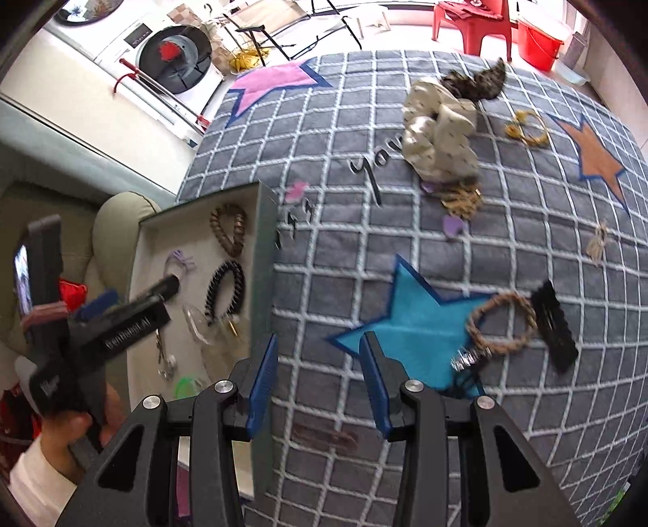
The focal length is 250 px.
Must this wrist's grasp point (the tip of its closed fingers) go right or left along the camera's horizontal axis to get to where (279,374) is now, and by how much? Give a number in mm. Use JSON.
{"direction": "left", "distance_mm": 34}

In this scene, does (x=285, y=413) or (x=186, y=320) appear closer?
(x=285, y=413)

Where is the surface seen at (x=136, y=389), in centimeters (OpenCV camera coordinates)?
(-24.1, 15.1, 24.1)

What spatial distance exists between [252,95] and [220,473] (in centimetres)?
43.2

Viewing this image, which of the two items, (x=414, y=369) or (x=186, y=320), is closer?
(x=414, y=369)

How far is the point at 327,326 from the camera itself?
19.7 cm

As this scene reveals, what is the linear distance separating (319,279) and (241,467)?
0.688ft

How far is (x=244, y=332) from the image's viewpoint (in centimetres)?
20.0

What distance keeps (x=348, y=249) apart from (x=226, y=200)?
0.133 meters

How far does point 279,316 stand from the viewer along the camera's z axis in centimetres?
21.3

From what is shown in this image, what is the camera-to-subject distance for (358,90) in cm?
24.1

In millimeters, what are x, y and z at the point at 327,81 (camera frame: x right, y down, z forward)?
(14, -265, 262)

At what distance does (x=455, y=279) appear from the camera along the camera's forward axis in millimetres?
171

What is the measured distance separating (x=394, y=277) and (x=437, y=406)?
132 mm

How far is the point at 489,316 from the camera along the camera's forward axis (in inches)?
6.15

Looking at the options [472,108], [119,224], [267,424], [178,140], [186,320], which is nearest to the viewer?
[472,108]

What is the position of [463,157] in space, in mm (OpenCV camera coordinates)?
(120, -98, 162)

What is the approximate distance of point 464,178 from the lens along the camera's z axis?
0.180 meters

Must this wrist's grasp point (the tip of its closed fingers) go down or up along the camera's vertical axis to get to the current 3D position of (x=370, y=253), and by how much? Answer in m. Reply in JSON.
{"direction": "up", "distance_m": 0.055}

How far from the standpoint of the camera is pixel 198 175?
29.5cm

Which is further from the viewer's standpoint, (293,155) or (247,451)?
(293,155)

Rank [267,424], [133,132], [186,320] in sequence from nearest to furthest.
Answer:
[267,424]
[186,320]
[133,132]

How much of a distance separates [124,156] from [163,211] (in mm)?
778

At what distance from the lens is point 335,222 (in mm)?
212

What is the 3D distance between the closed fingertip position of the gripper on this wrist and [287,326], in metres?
0.084

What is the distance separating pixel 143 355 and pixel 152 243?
15.5cm

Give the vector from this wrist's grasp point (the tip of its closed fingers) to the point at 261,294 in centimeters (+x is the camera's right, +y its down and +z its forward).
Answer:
(-4.6, -2.2, 7.1)
